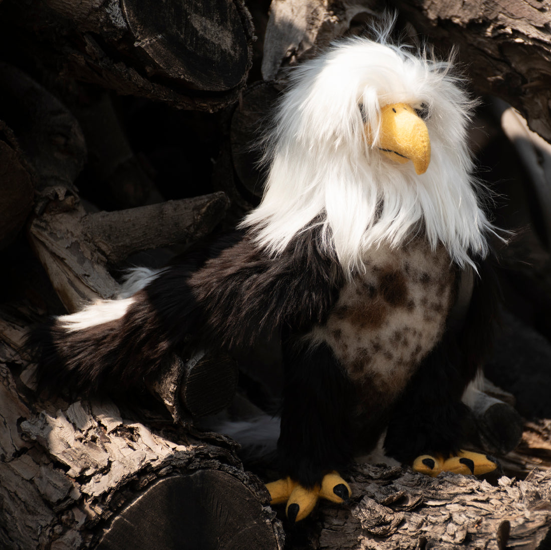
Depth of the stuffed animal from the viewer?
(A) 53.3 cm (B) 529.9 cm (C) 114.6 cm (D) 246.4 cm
(A)
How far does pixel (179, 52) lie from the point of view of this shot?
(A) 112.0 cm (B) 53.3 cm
(B)
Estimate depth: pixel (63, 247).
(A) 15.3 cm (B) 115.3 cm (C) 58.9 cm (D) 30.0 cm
(C)
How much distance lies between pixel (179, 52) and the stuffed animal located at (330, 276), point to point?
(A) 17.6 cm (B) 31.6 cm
(A)
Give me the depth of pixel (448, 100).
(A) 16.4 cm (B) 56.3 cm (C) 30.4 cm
(B)
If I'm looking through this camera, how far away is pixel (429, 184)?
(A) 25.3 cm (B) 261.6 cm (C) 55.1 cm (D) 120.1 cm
(C)
